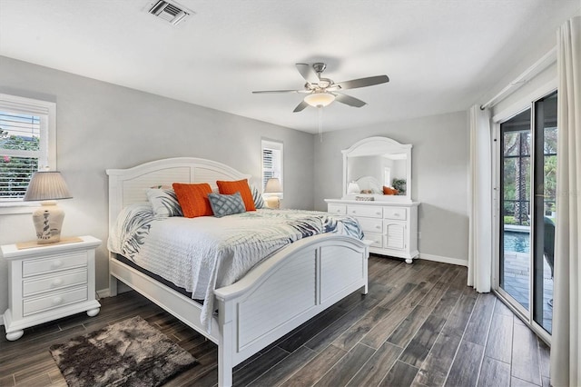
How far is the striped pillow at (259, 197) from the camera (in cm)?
393.6
